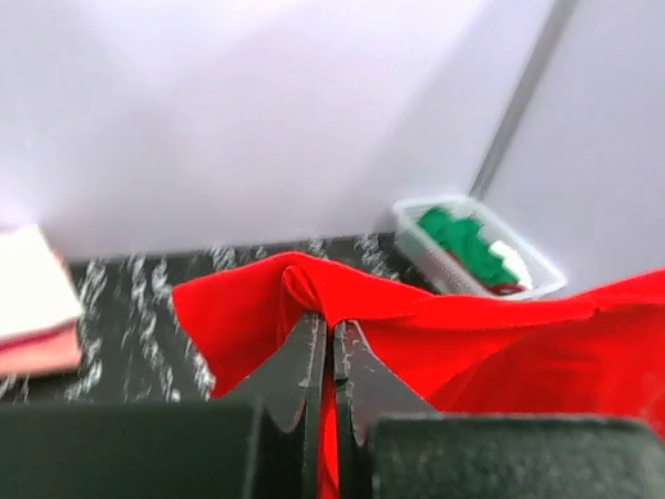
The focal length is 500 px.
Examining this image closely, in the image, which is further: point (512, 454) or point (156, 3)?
point (156, 3)

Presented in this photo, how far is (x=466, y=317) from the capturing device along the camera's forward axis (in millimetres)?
166

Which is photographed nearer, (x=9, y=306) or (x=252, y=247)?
(x=9, y=306)

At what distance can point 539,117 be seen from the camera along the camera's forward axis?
109.8cm

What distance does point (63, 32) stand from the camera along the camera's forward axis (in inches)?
26.56

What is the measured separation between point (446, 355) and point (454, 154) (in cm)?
106.4

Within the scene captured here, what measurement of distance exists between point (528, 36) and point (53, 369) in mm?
1068

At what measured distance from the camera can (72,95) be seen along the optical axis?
0.729 metres

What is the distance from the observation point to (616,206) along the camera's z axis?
0.971 metres

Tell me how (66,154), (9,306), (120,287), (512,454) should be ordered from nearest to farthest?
1. (512,454)
2. (9,306)
3. (66,154)
4. (120,287)

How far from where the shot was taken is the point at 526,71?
109.4cm

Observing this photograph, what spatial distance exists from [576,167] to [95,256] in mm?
969

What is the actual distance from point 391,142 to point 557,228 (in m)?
0.409

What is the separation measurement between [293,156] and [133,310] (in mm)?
406

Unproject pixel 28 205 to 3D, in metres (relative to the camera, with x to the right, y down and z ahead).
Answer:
(-0.486, -0.071, 0.803)

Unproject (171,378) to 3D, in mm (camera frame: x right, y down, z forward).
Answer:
(-244, 197, 761)

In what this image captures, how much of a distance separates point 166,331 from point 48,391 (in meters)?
0.193

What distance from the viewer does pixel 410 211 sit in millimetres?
1176

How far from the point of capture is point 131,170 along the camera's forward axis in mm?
845

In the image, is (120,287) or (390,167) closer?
(120,287)

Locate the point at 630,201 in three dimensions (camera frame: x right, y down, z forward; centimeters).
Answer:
(57.2, -9.2, 94.6)

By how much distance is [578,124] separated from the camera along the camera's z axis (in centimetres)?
102.4

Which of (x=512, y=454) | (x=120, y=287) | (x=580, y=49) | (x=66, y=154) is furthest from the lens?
(x=580, y=49)
